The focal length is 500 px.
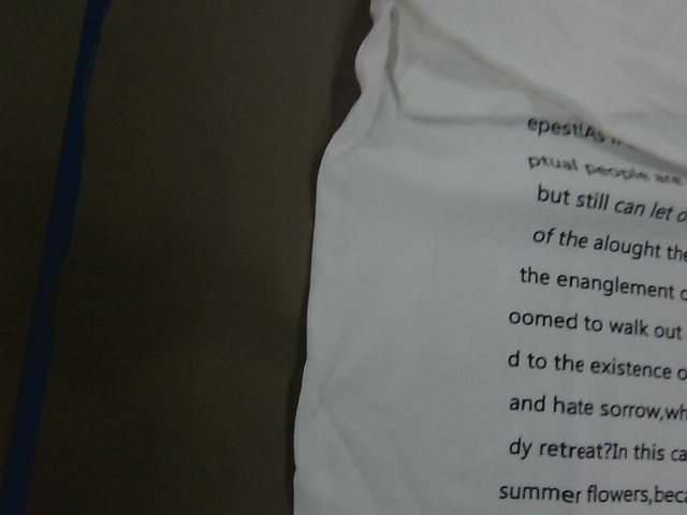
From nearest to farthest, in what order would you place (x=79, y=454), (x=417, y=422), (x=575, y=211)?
(x=79, y=454) < (x=417, y=422) < (x=575, y=211)

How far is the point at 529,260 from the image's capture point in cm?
26.1

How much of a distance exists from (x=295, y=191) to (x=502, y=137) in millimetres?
113

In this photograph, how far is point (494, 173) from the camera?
25.9 cm

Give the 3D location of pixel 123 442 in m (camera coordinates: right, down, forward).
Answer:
(-0.096, 0.080, 0.219)

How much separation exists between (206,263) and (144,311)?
0.03m

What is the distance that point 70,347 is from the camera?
21.6cm

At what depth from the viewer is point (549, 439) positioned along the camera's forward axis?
25.6 centimetres

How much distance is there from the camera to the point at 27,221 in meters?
0.22

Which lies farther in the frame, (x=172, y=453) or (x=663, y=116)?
(x=663, y=116)

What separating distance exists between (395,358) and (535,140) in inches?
5.42

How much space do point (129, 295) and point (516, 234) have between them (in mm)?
192

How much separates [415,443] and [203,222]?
5.79 inches

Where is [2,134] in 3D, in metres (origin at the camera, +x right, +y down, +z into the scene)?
(-0.150, -0.055, 0.218)

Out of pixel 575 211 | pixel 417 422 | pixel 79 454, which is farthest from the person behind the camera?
pixel 575 211

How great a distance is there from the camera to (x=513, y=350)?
0.26 metres

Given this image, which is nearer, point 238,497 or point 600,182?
point 238,497

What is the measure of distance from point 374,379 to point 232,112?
14.5 centimetres

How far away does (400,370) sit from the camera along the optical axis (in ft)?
0.80

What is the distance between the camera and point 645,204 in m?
0.27

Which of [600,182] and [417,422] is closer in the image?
[417,422]

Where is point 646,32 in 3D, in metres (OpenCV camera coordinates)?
(0.173, -0.131, 0.284)

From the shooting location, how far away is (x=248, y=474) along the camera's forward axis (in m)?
0.23
